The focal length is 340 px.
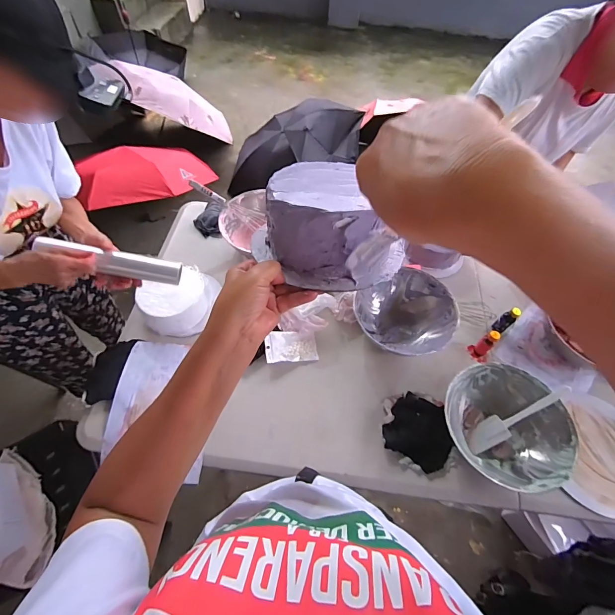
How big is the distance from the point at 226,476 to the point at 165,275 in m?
1.088

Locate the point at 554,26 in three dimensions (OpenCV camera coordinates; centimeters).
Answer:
(52.9, -60.3, 73.7)

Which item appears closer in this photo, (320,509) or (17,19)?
(320,509)

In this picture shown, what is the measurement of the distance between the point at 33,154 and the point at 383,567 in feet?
2.995

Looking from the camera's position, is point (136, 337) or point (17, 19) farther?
point (136, 337)

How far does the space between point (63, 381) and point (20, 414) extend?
0.726m

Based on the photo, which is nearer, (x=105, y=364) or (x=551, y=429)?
(x=551, y=429)

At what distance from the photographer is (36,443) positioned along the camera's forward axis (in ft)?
3.449

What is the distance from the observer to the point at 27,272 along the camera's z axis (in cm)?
58.8

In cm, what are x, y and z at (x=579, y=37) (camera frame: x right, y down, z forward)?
(58.5, -58.1, 73.9)

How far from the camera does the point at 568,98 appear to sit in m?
0.814

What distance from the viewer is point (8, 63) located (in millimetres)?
536

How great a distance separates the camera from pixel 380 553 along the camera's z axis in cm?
25.0

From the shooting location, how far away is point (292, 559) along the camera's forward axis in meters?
0.250

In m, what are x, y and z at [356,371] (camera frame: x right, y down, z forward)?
(0.117, 0.152, 0.811)

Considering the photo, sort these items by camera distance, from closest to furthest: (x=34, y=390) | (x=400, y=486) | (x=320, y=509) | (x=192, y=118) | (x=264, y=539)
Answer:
(x=264, y=539)
(x=320, y=509)
(x=400, y=486)
(x=34, y=390)
(x=192, y=118)

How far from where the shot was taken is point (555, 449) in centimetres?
69.4

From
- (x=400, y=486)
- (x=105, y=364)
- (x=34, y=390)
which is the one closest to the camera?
(x=400, y=486)

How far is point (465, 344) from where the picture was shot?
87.9cm

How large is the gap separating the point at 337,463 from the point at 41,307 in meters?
0.834

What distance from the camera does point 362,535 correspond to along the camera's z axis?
0.969 feet

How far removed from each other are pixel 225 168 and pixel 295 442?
2.404m

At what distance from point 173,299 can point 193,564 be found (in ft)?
2.193
